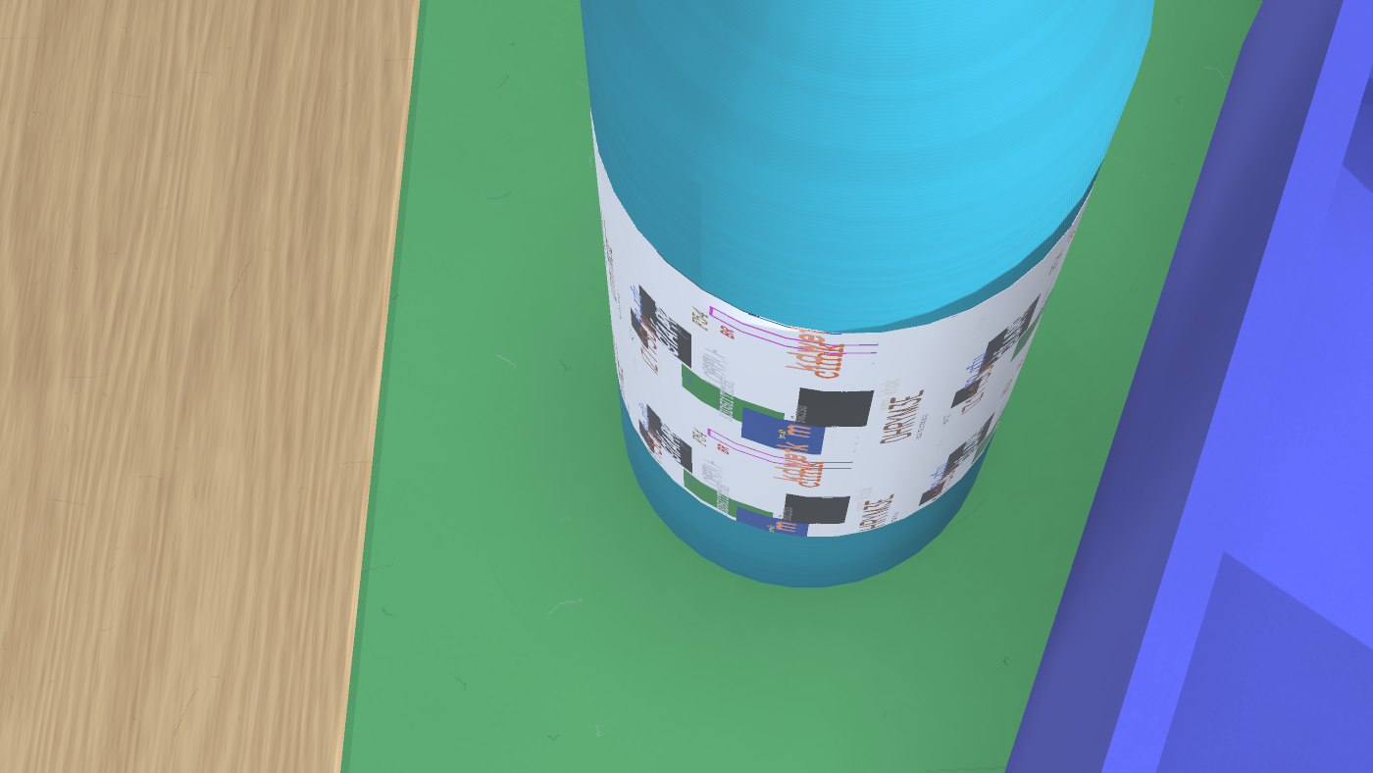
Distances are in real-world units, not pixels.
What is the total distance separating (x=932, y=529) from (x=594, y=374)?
0.078 meters

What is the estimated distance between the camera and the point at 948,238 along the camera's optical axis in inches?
11.82

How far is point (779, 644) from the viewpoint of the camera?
0.468 metres

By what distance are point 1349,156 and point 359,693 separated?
237mm

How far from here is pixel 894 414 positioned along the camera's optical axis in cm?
36.8

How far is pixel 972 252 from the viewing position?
30.8 centimetres

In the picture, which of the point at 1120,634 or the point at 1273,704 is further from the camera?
the point at 1273,704

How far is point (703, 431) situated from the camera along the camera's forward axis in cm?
39.4

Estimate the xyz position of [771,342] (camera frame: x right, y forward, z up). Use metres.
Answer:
(0.012, 0.339, 0.006)

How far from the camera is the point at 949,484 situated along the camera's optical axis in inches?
17.05

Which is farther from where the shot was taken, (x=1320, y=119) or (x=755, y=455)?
(x=755, y=455)

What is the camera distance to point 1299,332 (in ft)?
1.595

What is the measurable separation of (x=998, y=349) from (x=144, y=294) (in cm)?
90.1

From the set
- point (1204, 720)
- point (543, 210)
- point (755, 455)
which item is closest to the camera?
point (755, 455)

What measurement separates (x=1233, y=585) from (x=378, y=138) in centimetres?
82.5

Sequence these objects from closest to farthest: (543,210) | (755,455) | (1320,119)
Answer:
1. (1320,119)
2. (755,455)
3. (543,210)

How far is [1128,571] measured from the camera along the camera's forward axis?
1.139 feet

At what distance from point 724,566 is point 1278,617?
111mm

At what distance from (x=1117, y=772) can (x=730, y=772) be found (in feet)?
0.585

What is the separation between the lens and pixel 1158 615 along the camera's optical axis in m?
0.296

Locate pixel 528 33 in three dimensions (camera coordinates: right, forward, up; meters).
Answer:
(-0.035, 0.512, 0.077)

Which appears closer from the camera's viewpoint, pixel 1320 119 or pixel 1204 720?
pixel 1320 119

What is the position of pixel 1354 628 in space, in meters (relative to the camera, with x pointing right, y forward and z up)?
(0.133, 0.466, -0.048)
